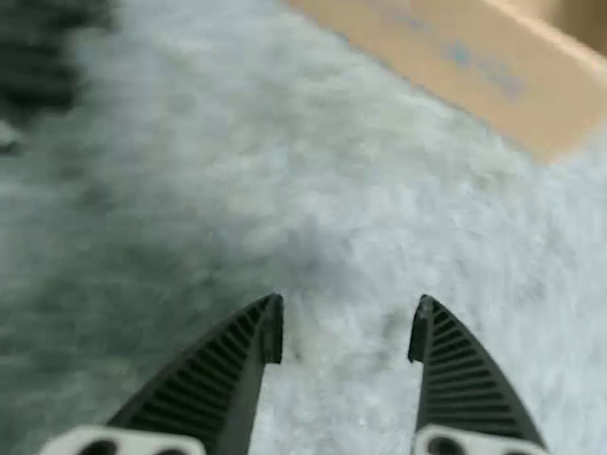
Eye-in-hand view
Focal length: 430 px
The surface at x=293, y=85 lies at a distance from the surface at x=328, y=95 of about 1.6 centimetres.
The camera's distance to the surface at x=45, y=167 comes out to 15.1 centimetres.
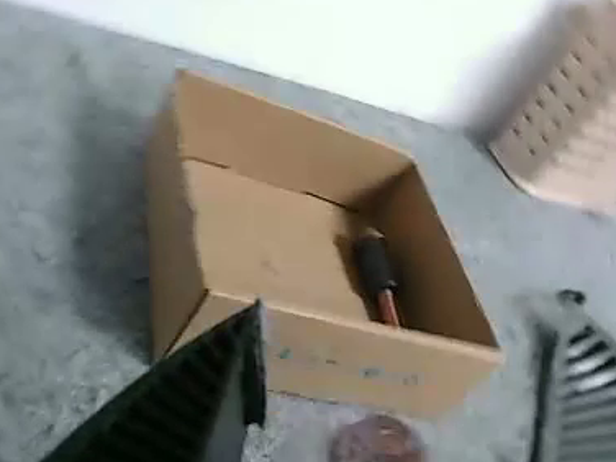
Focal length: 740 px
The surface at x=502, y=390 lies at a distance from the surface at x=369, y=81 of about 28.7 centimetres.
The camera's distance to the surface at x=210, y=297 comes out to 27.3 centimetres.
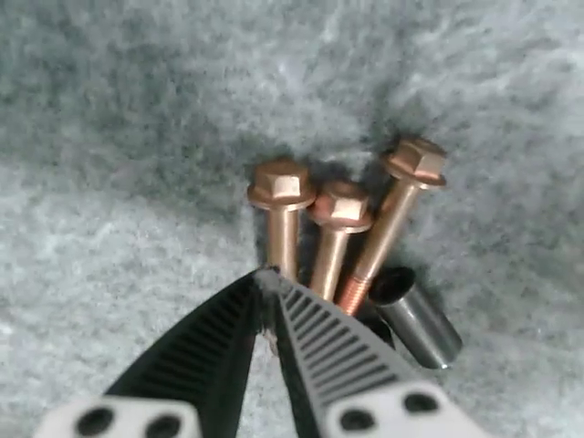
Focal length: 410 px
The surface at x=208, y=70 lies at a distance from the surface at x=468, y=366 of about 13.8 centimetres.
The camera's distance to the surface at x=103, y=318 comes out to 15.1 centimetres.
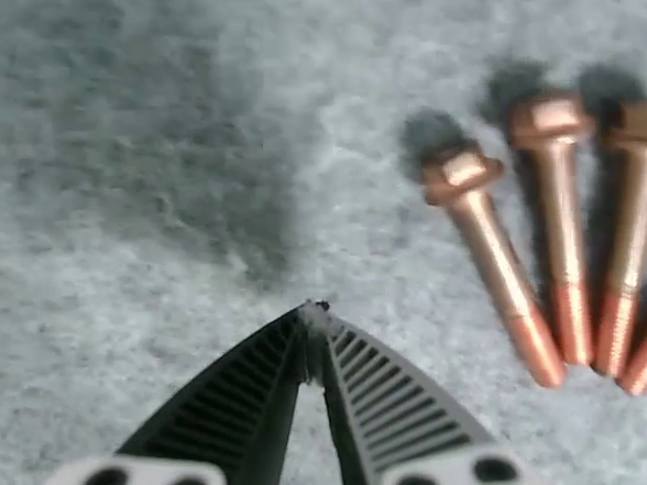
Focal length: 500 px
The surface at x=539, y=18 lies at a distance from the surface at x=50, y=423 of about 18.1 centimetres.
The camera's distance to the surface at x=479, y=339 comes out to 14.2 centimetres.
